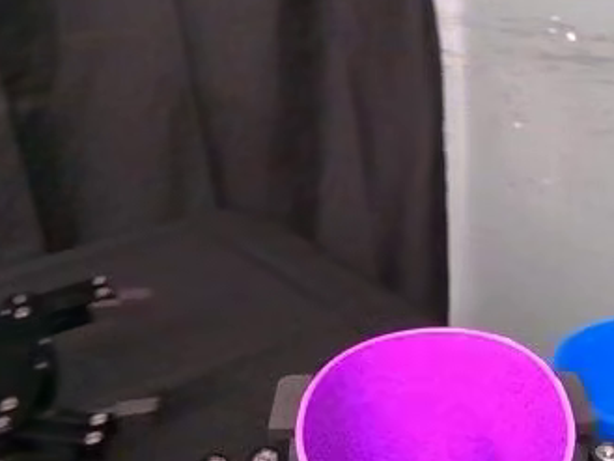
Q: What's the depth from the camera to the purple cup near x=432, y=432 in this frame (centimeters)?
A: 16.8 centimeters
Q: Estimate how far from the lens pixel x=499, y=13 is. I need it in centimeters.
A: 83.3 centimeters
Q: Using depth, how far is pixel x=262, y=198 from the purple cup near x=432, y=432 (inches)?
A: 30.2 inches
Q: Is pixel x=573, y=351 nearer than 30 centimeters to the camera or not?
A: yes
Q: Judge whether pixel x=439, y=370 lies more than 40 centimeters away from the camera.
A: no
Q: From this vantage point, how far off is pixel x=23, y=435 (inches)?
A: 14.3 inches
